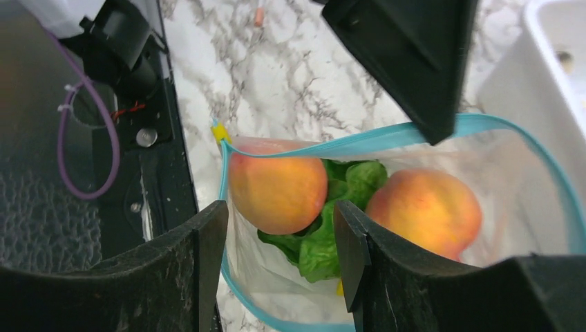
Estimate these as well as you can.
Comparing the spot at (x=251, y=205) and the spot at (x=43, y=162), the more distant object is the spot at (x=43, y=162).
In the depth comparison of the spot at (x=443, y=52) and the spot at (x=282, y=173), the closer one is the spot at (x=443, y=52).
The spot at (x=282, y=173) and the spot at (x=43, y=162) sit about 40.6cm from each other.
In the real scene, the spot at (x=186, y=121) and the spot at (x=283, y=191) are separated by 29.7cm, point to point.
